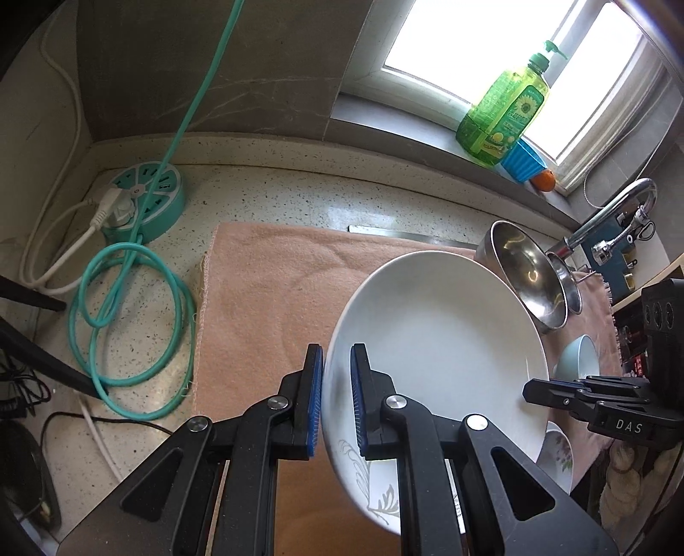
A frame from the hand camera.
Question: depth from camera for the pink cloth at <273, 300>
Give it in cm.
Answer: 20.9 cm

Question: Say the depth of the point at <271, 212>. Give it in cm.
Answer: 29.7 cm

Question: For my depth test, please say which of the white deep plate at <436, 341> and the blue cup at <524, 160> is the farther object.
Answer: The blue cup

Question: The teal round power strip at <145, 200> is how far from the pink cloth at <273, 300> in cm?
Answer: 16.7 cm

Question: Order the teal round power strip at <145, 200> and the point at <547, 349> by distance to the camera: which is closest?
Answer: The teal round power strip at <145, 200>

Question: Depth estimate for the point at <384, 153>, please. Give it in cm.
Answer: 34.6 cm

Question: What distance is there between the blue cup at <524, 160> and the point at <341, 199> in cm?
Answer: 38.1 cm

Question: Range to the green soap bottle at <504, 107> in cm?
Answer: 27.9 cm

